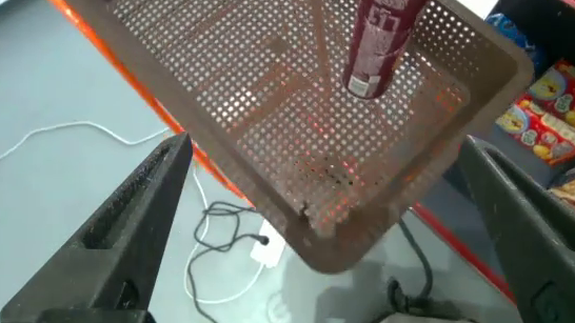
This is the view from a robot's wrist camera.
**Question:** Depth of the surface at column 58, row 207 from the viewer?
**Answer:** About 136.8 cm

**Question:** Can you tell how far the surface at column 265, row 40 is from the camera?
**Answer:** About 52.2 cm

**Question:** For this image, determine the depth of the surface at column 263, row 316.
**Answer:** About 120.3 cm

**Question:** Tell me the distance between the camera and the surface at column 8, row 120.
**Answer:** About 146.5 cm

